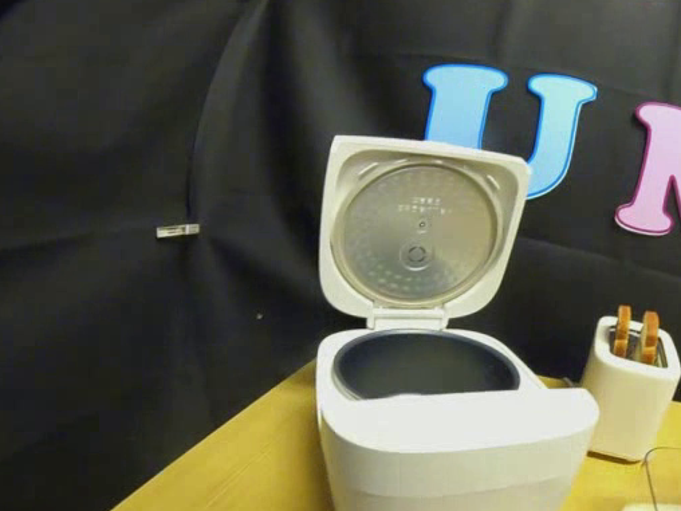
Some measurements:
Operator: For this image, determine the depth of the rice cooker at (448,456).
(A) 14 cm
(B) 24 cm
Robot: B
Operator: Depth of the point at (188,317) minus depth of the point at (485,341)?
(A) 12 cm
(B) 6 cm
(C) 49 cm
(D) 24 cm
Robot: C
Operator: How far away does the point at (440,381) sit from the point where this was shot?
(A) 48 cm
(B) 26 cm
(C) 89 cm
Robot: A
Operator: distance from the rice cooker at (448,456) to the point at (506,73)?
(A) 172 cm
(B) 36 cm
(C) 78 cm
Robot: C
Operator: Estimate how far from the lens the point at (390,504) is.
(A) 50 cm
(B) 26 cm
Robot: B
